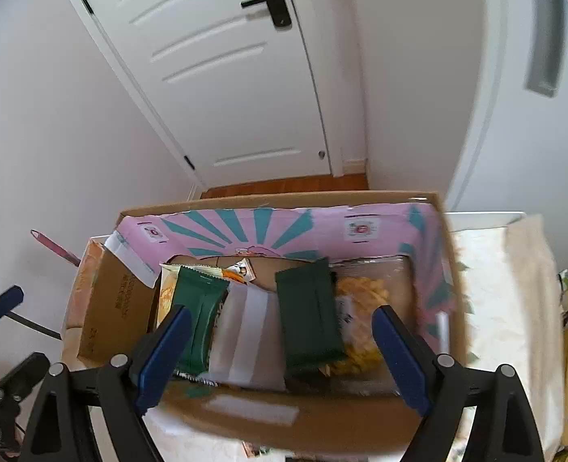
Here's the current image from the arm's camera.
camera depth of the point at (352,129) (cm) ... 104.0
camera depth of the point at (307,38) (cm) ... 68.8
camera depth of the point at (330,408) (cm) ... 14.3
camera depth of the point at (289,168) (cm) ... 130.2
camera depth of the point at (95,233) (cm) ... 75.7
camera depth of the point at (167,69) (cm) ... 80.0
